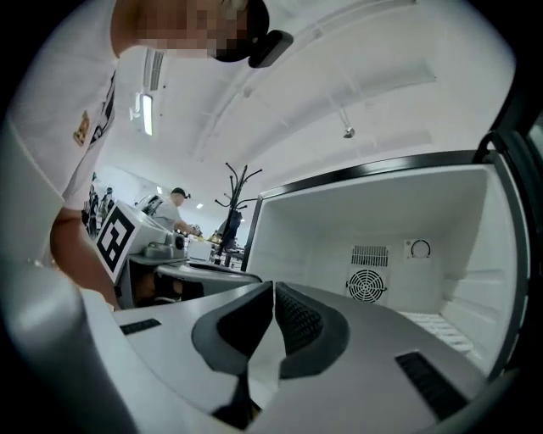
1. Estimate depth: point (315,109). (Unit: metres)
Somewhere near 2.083 m.
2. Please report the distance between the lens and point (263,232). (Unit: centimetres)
Roughly 27.1 cm.
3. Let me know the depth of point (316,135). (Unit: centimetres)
I'd estimate 269.8 cm.
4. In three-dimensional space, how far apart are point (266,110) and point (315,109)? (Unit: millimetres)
approx 990 mm
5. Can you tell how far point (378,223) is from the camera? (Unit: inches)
Roughly 8.5 in.
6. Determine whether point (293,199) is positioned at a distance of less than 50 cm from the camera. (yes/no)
yes
